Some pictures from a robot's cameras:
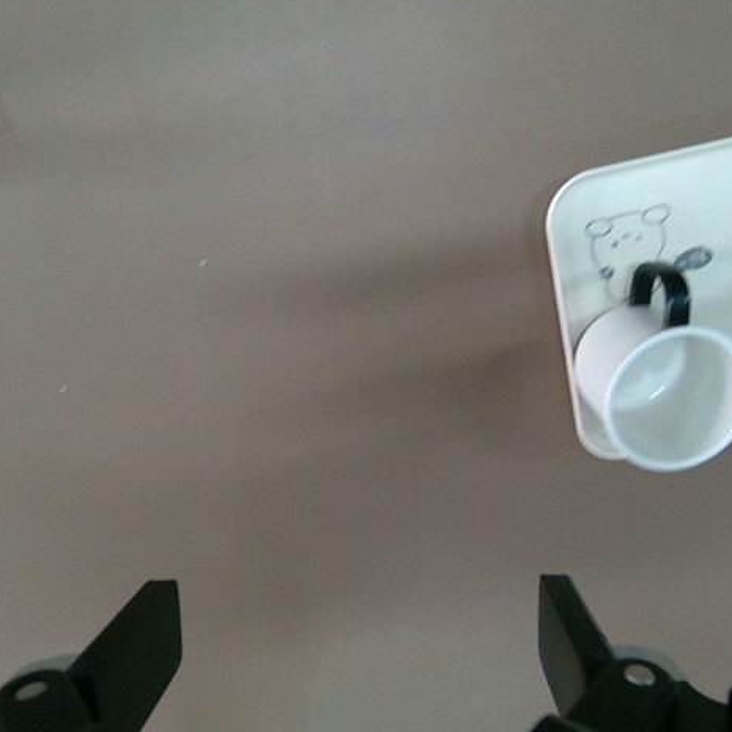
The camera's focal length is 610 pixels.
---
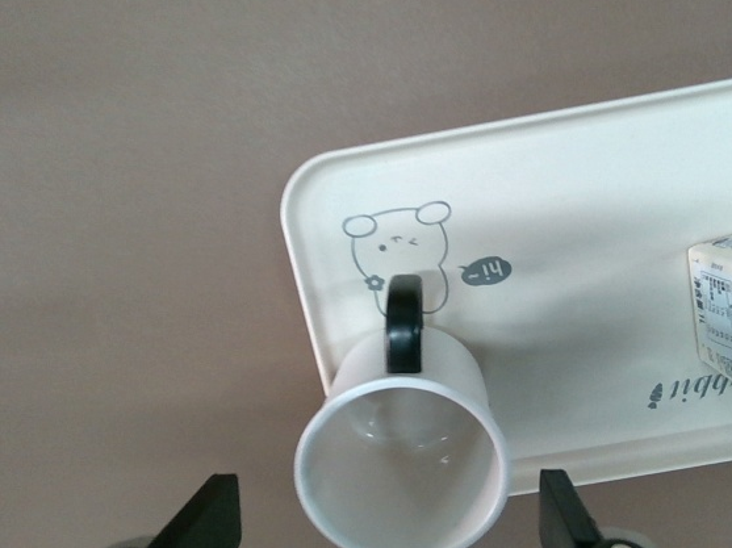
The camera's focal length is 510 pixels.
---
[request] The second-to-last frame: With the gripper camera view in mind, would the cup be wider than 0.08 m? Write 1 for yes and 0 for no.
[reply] 1
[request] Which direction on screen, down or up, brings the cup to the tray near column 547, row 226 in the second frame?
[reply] up
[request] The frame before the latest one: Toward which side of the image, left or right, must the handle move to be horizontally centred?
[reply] left
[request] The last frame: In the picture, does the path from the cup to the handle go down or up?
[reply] up
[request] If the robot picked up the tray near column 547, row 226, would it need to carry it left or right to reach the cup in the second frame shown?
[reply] left
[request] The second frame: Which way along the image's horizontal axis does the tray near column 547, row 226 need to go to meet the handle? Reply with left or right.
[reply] left
